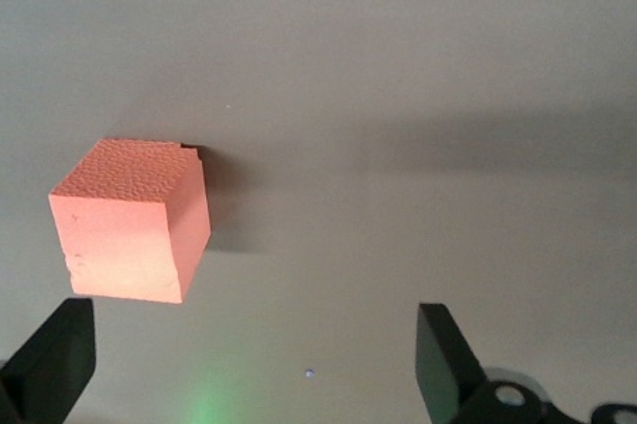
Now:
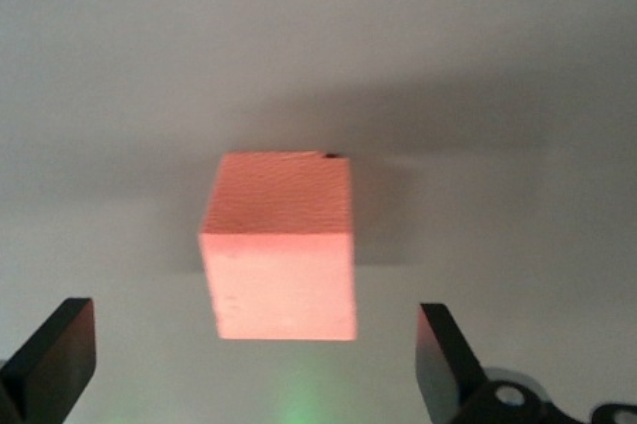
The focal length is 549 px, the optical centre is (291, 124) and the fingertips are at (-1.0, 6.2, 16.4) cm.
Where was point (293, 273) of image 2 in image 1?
[126, 236]
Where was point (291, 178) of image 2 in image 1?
[143, 160]
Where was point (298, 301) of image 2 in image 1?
[132, 262]
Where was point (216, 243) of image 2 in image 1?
[63, 204]
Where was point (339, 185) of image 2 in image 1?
[180, 168]
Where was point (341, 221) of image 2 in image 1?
[166, 193]
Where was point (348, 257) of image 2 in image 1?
[169, 226]
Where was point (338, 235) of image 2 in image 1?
[160, 204]
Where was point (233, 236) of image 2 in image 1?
[76, 199]
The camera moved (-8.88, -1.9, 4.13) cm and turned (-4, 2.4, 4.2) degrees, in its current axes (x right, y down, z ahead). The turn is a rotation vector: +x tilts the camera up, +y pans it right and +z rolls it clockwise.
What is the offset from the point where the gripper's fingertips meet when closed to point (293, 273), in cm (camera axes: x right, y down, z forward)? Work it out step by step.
Same point in image 1: (126, 236)
Lens distortion: small
With the camera's turn undone = (126, 236) rotated by (4, -2.4, -4.2) degrees = (110, 210)
Disparity in x = 110 − 293 = -183 px
Pixels from centre = 110 − 291 = -181 px
Depth = (focal length × move right − pixels from centre × move ahead) / disparity = (549 × (-8.88) − (-181) × 4.13) / (-183) = (-4875.12 − (-747.53)) / (-183) = -4127.59 / (-183) = 22.6 cm
Right of the camera = (x − centre x) × depth / focal length = (293 − 291) × 22.6 / 549 = 0.1 cm
Down from the camera = (y − centre y) × depth / focal length = (273 − 124) × 22.6 / 549 = 6.1 cm
From the fingertips = (right, down, depth) − fingertips = (0.1, 6.1, 22.6) − (-1.0, 6.2, 16.4) = (1.1, -0.1, 6.2) cm
Between the fingers? no
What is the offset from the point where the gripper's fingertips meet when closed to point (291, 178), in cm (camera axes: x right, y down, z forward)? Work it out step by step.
Same point in image 1: (143, 160)
Lens distortion: small
With the camera's turn undone = (143, 160) rotated by (4, -2.4, -4.2) degrees = (120, 134)
Disparity in x = 120 − 291 = -171 px
Pixels from centre = 120 − 291 = -171 px
Depth = (focal length × move right − pixels from centre × move ahead) / disparity = (549 × (-8.88) − (-171) × 4.13) / (-171) = (-4875.12 − (-706.23)) / (-171) = -4168.89 / (-171) = 24.4 cm
Right of the camera = (x − centre x) × depth / focal length = (291 − 291) × 24.4 / 549 = 0.0 cm
Down from the camera = (y − centre y) × depth / focal length = (178 − 124) × 24.4 / 549 = 2.4 cm
From the fingertips = (right, down, depth) − fingertips = (0.0, 2.4, 24.4) − (-1.0, 6.2, 16.4) = (1.0, -3.8, 8.0) cm
Between the fingers? no
